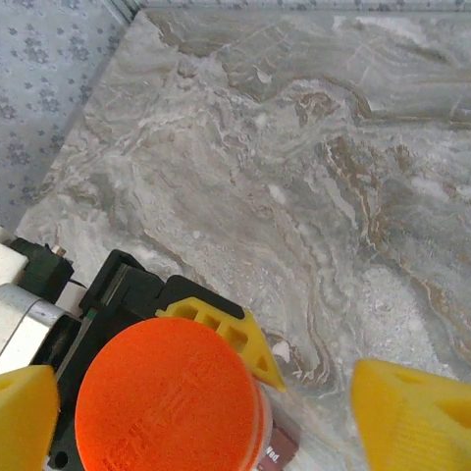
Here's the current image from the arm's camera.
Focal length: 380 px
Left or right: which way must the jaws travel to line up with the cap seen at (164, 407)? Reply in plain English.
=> From the hand's current position, the cap seen at (164, 407) is to the left.
